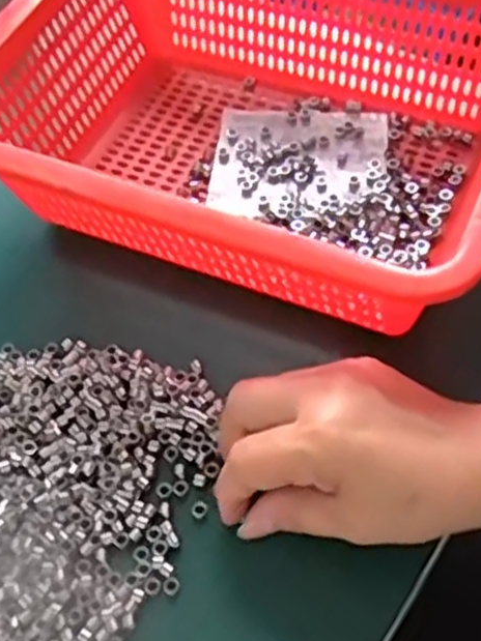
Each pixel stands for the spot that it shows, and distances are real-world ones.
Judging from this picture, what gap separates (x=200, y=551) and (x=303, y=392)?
0.311ft

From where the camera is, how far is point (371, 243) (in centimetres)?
46.1

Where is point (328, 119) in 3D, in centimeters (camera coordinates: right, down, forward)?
(5.8, -13.3, 52.7)

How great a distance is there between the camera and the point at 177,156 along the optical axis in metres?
0.53

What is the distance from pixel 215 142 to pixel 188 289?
0.12 metres

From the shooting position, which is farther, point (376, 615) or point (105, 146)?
point (105, 146)

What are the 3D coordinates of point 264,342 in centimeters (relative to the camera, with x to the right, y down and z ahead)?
(1.3, 1.2, 44.2)

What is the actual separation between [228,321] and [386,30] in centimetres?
21.0

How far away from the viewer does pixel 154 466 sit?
1.332 ft

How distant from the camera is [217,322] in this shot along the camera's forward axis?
453 mm

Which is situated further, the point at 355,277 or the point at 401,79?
the point at 401,79

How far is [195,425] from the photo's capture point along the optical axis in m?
0.41

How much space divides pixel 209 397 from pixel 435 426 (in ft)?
0.42

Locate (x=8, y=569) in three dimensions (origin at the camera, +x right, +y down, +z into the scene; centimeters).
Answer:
(-10.8, 11.6, 37.8)

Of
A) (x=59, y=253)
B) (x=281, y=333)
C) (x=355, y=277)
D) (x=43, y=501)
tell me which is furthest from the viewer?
(x=59, y=253)

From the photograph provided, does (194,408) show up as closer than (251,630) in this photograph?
No

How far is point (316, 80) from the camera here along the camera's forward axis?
21.17 inches

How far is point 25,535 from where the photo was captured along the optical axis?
0.39 meters

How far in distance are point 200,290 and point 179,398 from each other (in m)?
0.07

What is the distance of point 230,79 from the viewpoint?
0.56 m

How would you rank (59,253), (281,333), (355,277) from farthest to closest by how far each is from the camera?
(59,253), (281,333), (355,277)

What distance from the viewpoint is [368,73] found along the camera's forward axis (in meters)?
0.52

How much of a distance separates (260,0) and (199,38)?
5.9 cm
